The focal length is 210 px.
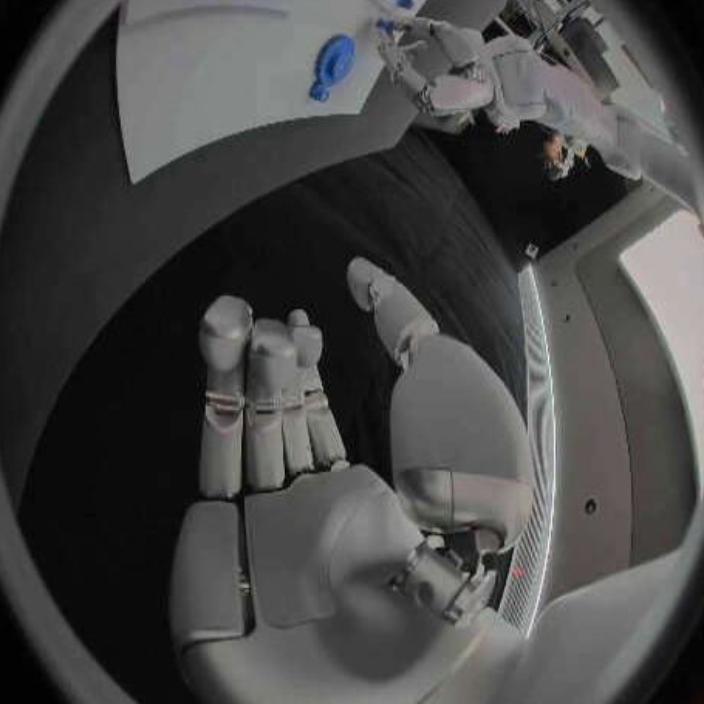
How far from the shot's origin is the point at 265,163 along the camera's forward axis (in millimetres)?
238

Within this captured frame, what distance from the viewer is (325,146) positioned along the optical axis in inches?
12.84

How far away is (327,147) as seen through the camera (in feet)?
1.10

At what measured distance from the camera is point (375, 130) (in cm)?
41.9

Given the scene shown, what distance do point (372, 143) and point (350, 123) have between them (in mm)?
186

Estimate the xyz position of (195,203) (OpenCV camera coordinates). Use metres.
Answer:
(-0.189, -0.143, 0.183)

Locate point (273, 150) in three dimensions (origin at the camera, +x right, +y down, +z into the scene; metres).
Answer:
(-0.113, -0.232, 0.232)

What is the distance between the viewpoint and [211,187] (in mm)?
188

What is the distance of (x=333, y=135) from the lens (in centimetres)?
31.5

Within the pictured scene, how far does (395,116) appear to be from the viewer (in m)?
0.42

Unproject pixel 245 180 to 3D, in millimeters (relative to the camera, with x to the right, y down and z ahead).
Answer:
(-151, -194, 231)

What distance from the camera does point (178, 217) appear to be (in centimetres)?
17.3

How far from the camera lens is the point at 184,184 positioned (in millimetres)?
151
